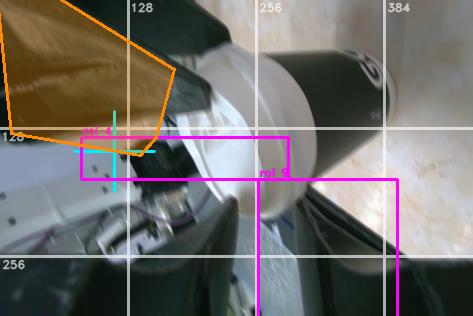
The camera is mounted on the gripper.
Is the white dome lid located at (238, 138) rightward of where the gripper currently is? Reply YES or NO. NO
